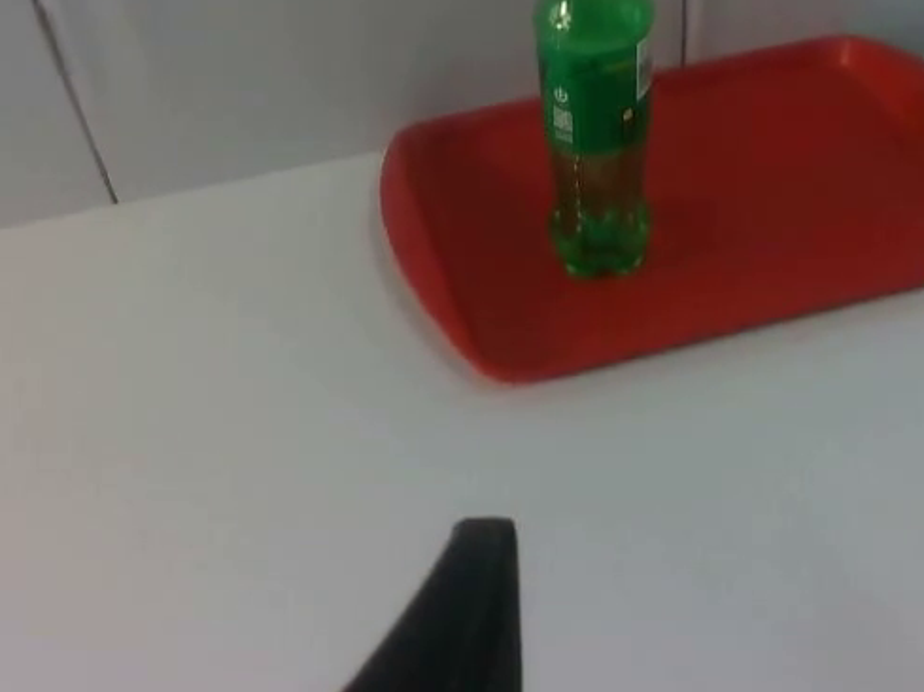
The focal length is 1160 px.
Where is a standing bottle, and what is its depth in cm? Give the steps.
Location: (596, 87)
Opposite edges: (537, 60), (649, 60)
Size in pixels = 649 - 537 = 112 px
Real size ~ 5.7 cm
Depth = focal length * real size / size in pixels = 1160 * 5.7 / 112 = 59.0 cm
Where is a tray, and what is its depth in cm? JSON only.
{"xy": [824, 182], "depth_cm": 73.6}
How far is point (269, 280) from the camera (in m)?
0.691
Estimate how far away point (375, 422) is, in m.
0.602
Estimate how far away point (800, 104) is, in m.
0.802
